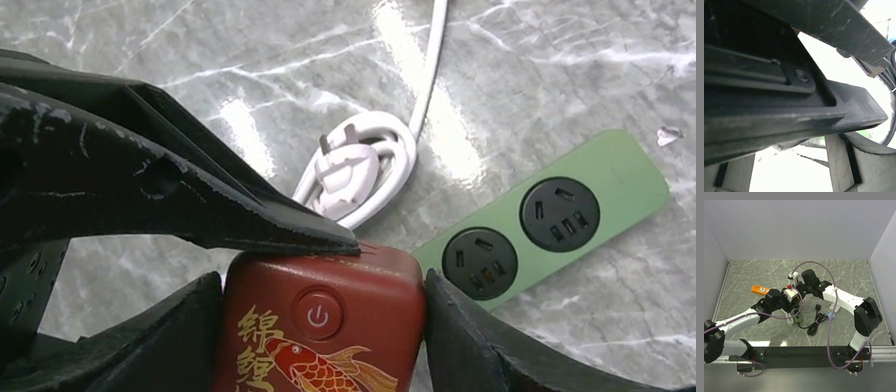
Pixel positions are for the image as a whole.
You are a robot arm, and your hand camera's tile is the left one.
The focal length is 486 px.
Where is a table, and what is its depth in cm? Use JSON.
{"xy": [119, 4], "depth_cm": 33.2}
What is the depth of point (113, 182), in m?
0.09
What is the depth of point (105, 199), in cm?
8.8
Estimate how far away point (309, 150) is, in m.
0.30
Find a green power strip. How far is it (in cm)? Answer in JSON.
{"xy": [552, 227], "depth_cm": 23.5}
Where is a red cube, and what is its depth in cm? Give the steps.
Location: (317, 374)
Edges: (223, 326), (414, 368)
Span in the image = sqrt((414 - 223)^2 + (368 - 326)^2) = 196 px
Physical span: about 5.2 cm
Depth = focal length * physical span / span in the image = 486 * 5.2 / 196 = 12.9 cm
